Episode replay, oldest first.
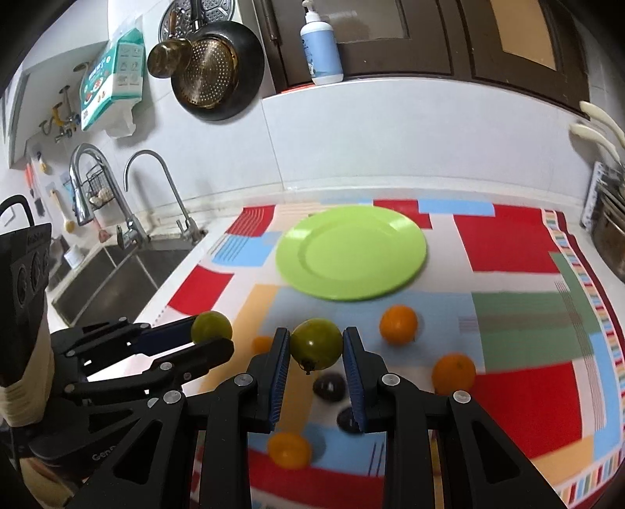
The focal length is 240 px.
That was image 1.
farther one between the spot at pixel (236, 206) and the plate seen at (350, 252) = spot at pixel (236, 206)
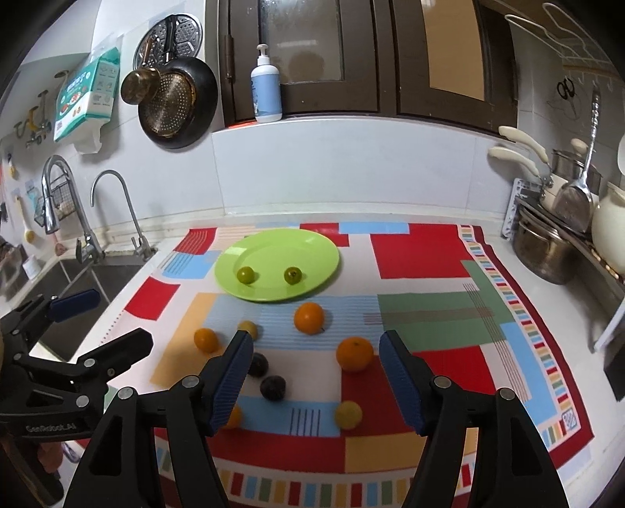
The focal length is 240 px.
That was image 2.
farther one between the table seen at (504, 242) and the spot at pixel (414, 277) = table seen at (504, 242)
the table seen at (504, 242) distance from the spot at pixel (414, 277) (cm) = 33.5
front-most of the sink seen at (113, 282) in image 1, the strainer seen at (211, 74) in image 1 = strainer
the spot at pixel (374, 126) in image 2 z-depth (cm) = 41.0
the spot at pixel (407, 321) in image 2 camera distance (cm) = 30.5
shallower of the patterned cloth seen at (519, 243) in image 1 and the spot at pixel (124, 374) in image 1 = spot at pixel (124, 374) in image 1
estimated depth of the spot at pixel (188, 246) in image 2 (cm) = 50.1
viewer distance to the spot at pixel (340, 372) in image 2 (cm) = 25.1
